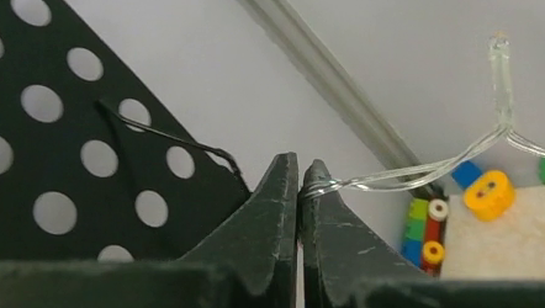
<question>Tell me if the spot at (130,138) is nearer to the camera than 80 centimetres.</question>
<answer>yep</answer>
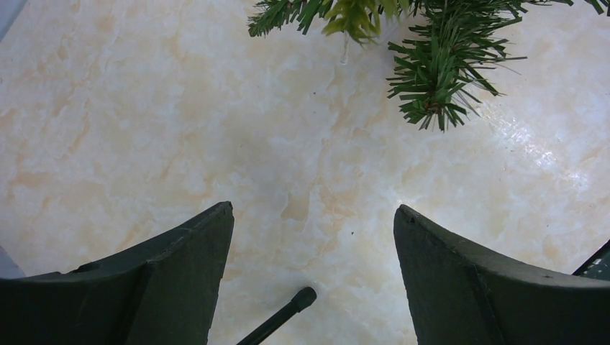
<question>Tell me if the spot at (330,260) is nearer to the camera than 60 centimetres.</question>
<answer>yep</answer>
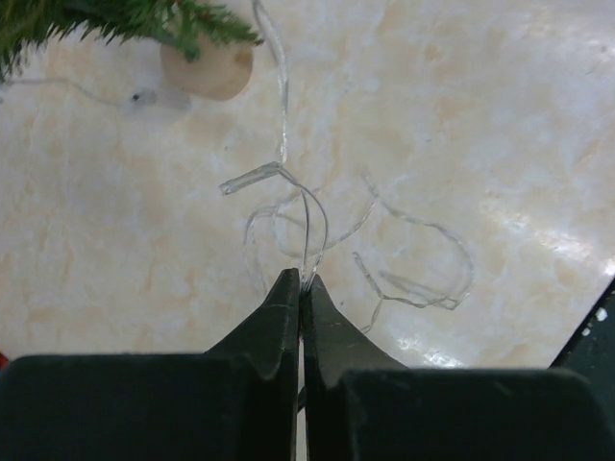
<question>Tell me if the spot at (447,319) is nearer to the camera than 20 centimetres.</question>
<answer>nope</answer>
